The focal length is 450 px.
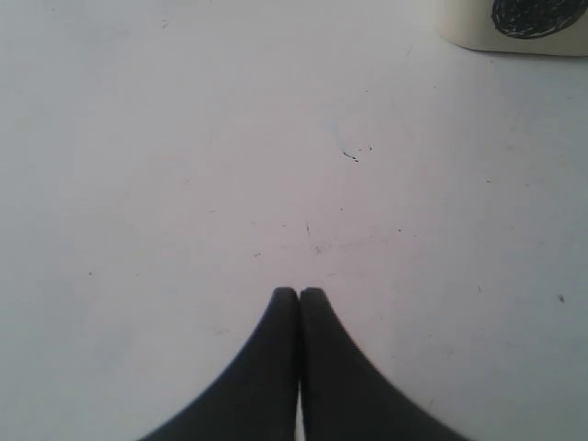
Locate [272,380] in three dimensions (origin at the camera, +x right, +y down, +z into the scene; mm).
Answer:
(-3, 30, 75)

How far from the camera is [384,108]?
34.7 cm

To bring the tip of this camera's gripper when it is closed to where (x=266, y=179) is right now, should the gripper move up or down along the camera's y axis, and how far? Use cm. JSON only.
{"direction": "up", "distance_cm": 4.6}

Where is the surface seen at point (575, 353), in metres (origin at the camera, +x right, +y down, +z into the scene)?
(0.135, 0.073, 0.217)

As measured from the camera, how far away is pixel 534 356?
8.53 inches

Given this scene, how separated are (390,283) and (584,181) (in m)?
0.152

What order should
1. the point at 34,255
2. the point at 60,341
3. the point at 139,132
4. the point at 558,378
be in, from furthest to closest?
the point at 139,132
the point at 34,255
the point at 60,341
the point at 558,378

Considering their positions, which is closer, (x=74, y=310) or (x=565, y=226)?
(x=74, y=310)

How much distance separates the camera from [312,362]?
0.269 ft

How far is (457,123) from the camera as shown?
0.332m

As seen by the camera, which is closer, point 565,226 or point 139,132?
point 565,226

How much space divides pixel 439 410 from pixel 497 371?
0.114ft

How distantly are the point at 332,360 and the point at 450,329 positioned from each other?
166 mm

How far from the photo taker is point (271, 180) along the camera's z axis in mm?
300

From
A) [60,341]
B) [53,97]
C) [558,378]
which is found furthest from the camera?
[53,97]

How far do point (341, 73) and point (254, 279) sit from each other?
208 millimetres

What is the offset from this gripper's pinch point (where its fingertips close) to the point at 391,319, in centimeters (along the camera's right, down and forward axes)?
(4.9, 2.9, 11.2)

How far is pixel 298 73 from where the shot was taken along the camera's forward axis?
38.4 centimetres

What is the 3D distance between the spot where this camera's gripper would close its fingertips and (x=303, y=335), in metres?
0.029

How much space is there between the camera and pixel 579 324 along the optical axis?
22.7 cm

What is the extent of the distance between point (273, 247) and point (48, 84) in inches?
10.42

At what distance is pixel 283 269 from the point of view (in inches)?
9.98

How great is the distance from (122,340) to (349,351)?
0.179 meters

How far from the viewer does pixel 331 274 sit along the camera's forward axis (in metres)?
0.250

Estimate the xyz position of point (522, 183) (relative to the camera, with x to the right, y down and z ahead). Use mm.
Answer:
(147, -11, 291)

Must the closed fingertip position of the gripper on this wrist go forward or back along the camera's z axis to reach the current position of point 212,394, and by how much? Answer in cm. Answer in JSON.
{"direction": "back", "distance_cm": 4.9}
